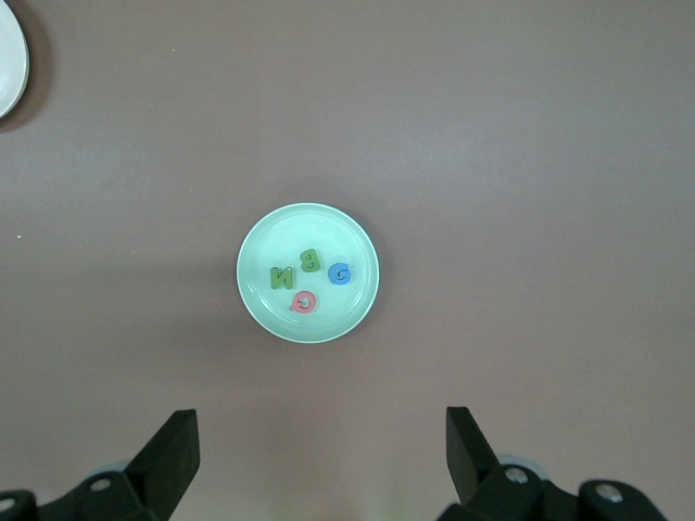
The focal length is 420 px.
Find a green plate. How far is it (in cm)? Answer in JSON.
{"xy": [307, 265], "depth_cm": 60.1}
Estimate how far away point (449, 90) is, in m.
0.570
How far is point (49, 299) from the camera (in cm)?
62.3
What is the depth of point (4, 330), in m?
0.632
